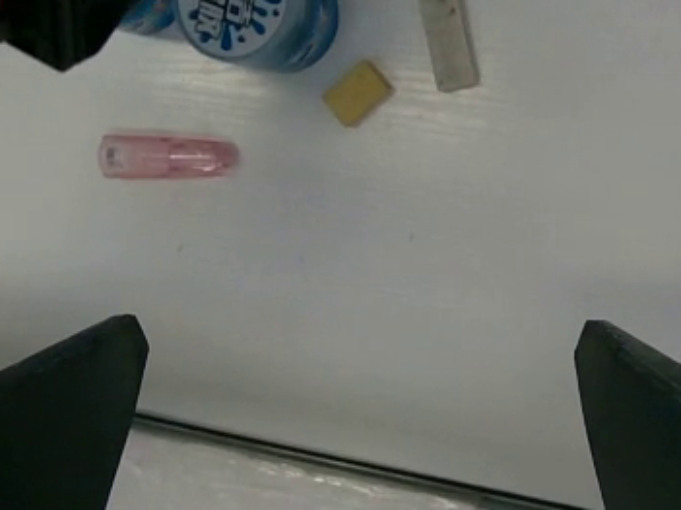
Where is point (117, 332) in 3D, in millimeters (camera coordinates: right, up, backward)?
(-41, -14, -142)

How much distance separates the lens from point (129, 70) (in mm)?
466

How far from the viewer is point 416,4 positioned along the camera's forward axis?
405mm

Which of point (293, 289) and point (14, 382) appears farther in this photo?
point (293, 289)

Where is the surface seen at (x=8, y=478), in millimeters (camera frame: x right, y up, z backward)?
(-43, -29, -102)

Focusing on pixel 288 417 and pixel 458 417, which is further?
pixel 288 417

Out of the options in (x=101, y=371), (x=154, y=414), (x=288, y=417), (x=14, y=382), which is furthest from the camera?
(x=154, y=414)

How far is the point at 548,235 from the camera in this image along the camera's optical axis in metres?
0.40

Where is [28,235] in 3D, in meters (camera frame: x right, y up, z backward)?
(-0.203, 0.013, -0.507)

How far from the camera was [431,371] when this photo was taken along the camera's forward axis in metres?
0.43

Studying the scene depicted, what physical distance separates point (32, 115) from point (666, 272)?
1.289 ft

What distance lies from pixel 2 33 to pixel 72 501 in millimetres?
227

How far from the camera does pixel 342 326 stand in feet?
1.46

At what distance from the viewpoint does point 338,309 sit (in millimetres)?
444

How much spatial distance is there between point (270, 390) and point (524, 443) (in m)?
0.15

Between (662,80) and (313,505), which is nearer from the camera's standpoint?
(662,80)

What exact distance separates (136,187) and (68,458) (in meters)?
0.37

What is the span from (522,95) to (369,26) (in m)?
0.09

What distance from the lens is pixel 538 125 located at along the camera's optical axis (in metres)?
0.39

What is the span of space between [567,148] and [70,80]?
304 millimetres

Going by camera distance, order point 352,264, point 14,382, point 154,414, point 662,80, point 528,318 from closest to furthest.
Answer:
point 14,382, point 662,80, point 528,318, point 352,264, point 154,414

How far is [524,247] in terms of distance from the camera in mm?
404

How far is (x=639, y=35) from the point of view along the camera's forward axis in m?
0.37
